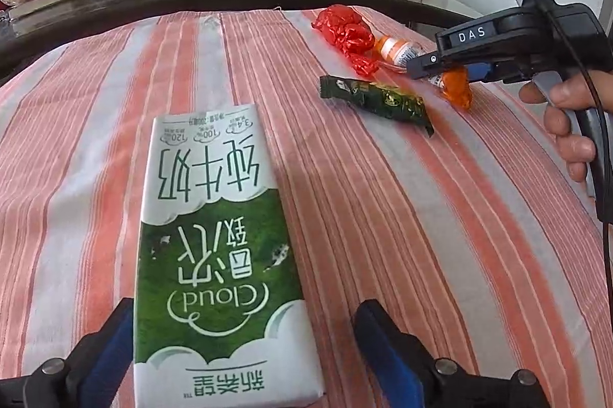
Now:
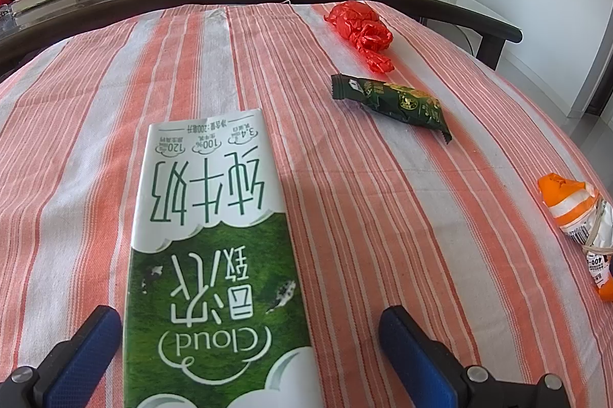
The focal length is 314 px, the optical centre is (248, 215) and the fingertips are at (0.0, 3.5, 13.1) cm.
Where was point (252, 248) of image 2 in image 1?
[249, 218]
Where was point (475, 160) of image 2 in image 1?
[457, 151]
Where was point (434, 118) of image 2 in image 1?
[416, 113]
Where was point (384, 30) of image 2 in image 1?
[367, 33]
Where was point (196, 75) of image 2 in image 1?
[193, 77]
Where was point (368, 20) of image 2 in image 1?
[351, 24]
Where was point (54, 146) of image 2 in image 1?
[59, 142]
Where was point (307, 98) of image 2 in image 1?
[297, 97]
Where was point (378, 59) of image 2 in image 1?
[363, 62]
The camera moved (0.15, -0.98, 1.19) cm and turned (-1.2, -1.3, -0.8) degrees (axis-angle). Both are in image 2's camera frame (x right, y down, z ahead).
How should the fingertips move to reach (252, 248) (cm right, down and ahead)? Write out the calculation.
Match in image 1: (249, 218)
Lens distortion: small
With the camera's turn undone = (249, 218) rotated by (1.2, 1.3, 0.8) degrees = (256, 211)
Parallax in y = 211 - 248 = -37 px
Pixels from centre = 211 - 215 = -4 px
Depth = (focal length * move down - pixels from centre * move ahead) / parallax = (314 * (-0.98) - (-4) * 1.19) / (-37) = (-307.72 - (-4.76)) / (-37) = -302.96 / (-37) = 8.2 cm
Right of the camera = (x - centre x) * depth / focal length = (252 - 248) * 8.2 / 314 = 0.1 cm
Down from the camera = (y - centre y) * depth / focal length = (248 - 215) * 8.2 / 314 = 0.9 cm
From the fingertips = (right, down, depth) - fingertips = (0.1, 0.9, 8.2) - (0.0, 3.5, 13.1) = (0.1, -2.6, -4.9) cm
Between the fingers? no
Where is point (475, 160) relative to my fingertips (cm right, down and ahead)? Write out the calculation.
Match in image 1: (457, 151)
Lens distortion: noticeable, but triangulation still works here
With the camera's turn undone = (457, 151) rotated by (1.2, 1.3, 0.8) degrees = (469, 146)
Parallax in y = 146 - 160 = -14 px
Pixels from centre = 146 - 215 = -69 px
Depth = (focal length * move down - pixels from centre * move ahead) / parallax = (314 * (-0.98) - (-69) * 1.19) / (-14) = (-307.72 - (-82.11)) / (-14) = -225.61 / (-14) = 16.1 cm
Right of the camera ~ 14.7 cm
Down from the camera ~ -3.5 cm
From the fingertips = (right, down, depth) - fingertips = (14.7, -3.5, 16.1) - (0.0, 3.5, 13.1) = (14.7, -7.0, 3.0) cm
Between the fingers? no
